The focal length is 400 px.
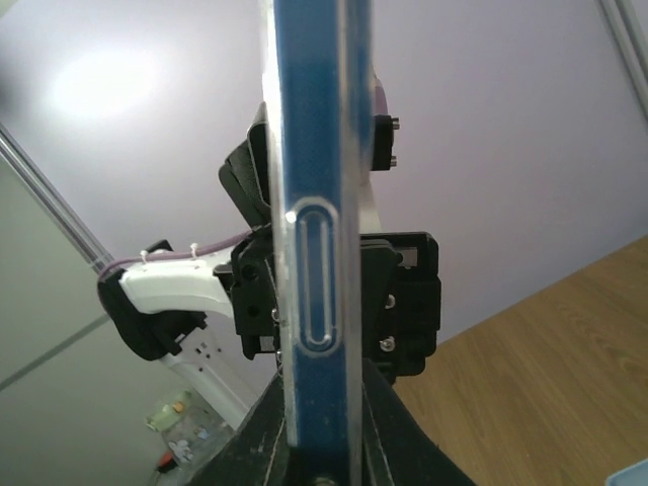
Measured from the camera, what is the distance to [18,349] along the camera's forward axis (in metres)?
0.917

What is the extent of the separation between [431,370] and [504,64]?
553mm

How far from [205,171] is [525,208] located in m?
0.613

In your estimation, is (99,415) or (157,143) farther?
(99,415)

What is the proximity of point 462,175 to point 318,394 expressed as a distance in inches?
29.26

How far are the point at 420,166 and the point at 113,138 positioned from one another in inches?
22.73

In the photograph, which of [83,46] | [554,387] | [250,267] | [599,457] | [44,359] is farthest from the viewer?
[44,359]

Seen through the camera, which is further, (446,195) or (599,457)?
(446,195)

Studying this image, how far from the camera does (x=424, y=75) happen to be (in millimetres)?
688

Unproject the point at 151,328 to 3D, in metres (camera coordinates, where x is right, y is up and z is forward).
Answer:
(-0.205, -0.099, 0.465)

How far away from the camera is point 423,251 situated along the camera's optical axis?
7.61 inches

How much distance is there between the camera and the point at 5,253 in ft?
2.771

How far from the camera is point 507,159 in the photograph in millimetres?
724

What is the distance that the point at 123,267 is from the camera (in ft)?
1.478

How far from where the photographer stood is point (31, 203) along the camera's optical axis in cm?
81.1

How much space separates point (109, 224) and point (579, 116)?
2.987 feet

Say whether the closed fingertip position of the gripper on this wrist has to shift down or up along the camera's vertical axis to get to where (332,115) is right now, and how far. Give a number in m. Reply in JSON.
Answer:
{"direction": "up", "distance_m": 0.048}

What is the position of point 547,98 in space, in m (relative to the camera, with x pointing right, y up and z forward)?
(0.391, 0.257, 0.691)

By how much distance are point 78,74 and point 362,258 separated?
0.778 meters

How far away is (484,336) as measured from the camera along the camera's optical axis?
715mm

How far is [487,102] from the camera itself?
0.697 meters

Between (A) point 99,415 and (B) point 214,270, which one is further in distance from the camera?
(A) point 99,415

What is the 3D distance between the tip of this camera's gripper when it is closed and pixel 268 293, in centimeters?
10.1

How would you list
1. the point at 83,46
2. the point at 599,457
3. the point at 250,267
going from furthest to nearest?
the point at 83,46 → the point at 599,457 → the point at 250,267

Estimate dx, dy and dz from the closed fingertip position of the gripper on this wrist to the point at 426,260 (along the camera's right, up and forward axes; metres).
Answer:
(0.049, 0.025, 0.097)

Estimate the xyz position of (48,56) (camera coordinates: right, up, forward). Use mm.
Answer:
(-497, 337, 701)

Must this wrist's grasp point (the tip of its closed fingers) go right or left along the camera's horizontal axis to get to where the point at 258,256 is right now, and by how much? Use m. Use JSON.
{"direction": "left", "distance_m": 0.032}
